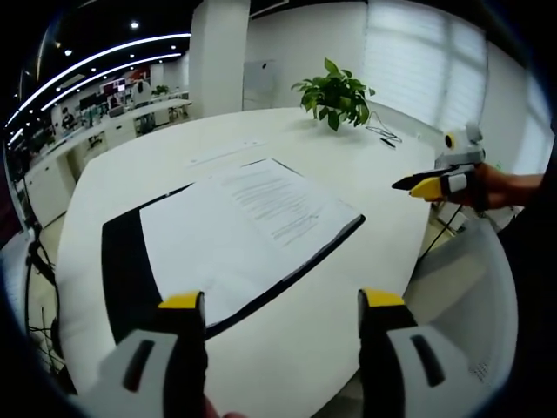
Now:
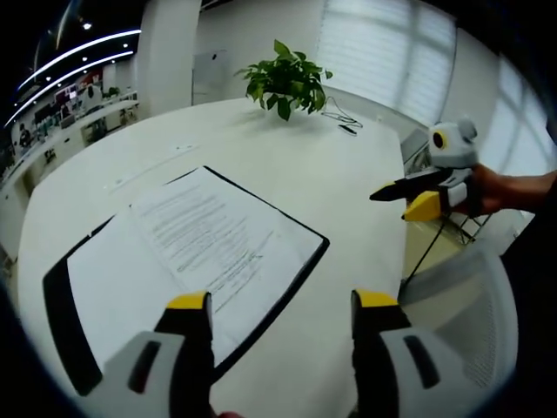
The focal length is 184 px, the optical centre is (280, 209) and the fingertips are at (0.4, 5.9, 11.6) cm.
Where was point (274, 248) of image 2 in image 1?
[327, 214]
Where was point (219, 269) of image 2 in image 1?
[287, 221]
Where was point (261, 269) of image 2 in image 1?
[317, 224]
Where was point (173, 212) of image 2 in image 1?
[250, 184]
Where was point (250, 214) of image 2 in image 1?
[309, 192]
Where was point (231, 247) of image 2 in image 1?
[295, 209]
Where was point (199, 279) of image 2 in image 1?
[271, 225]
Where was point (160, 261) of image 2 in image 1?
[240, 213]
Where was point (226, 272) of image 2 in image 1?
[292, 223]
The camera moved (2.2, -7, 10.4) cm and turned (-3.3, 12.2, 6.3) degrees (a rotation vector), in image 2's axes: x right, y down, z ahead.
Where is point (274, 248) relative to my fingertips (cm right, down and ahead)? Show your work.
Match in image 1: (327, 214)
Lens distortion: small
With the camera's turn undone = (327, 214) rotated by (3.3, -12.2, -6.3) degrees = (287, 200)
Disparity in y = 200 - 248 = -48 px
Pixels from centre = 200 - 209 = -9 px
Depth = (focal length * move down - pixels from centre * move ahead) / disparity = (184 * (-7) - (-9) * 10.4) / (-48) = (-1288 - (-93.6)) / (-48) = -1194.4 / (-48) = 24.9 cm
Right of the camera ≈ -0.8 cm
Down from the camera ≈ 5.5 cm
Offset = (right, down, depth) - fingertips = (-0.8, 5.5, 24.9) - (0.4, 5.9, 11.6) = (-1.2, -0.4, 13.3) cm
Is that point where the fingertips would close? no
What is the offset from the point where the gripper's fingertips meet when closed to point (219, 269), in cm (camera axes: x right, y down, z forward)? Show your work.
Match in image 1: (287, 221)
Lens distortion: too large to triangulate
Estimated depth ≈ 21.1 cm
Right of the camera ≈ -7.6 cm
Down from the camera ≈ 7.5 cm
Offset = (right, down, depth) - fingertips = (-7.6, 7.5, 21.1) - (0.4, 5.9, 11.6) = (-8.0, 1.6, 9.5) cm
Is that point where the fingertips would close? no
